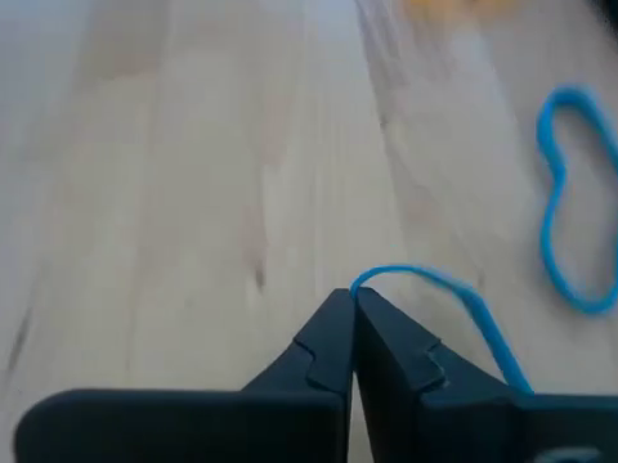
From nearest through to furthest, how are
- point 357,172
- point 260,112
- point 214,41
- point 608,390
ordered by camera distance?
point 608,390 → point 357,172 → point 260,112 → point 214,41

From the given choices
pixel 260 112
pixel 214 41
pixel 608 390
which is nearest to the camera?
pixel 608 390

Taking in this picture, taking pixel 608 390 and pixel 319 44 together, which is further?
pixel 319 44

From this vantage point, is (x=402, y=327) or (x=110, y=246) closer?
(x=402, y=327)

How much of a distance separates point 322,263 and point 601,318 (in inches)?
3.24

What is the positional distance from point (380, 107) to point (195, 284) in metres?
0.10

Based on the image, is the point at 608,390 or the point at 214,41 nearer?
the point at 608,390

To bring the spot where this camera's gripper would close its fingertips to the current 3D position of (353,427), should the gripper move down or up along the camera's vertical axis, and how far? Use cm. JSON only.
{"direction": "down", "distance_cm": 3.4}

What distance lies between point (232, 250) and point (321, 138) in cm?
5.5

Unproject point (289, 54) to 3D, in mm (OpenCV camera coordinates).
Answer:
(-9, -79, 186)

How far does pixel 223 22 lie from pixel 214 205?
10.5 cm

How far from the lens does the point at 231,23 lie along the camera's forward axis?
0.667ft

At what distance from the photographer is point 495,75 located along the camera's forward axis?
0.16m

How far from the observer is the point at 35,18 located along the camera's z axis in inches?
9.35

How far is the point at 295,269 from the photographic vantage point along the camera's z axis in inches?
5.44

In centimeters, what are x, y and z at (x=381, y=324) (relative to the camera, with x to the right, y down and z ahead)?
(1.4, 1.9, 8.2)

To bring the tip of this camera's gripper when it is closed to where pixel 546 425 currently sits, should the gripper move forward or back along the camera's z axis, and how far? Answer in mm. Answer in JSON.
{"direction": "back", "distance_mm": 74}

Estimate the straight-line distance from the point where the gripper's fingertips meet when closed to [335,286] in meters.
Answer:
0.02

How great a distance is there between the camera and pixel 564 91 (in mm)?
149

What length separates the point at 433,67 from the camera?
0.552ft

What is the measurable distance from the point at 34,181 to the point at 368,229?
0.14 meters

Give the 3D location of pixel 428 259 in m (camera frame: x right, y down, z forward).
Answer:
(0.038, 0.009, 0.132)

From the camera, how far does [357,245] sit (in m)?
0.14

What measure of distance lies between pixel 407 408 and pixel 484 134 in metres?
0.12

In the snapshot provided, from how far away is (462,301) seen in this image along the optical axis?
12.4 centimetres

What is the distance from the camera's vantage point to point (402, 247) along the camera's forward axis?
0.14m

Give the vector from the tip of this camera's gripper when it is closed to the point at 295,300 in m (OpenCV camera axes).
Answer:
(-0.015, 0.002, 0.024)
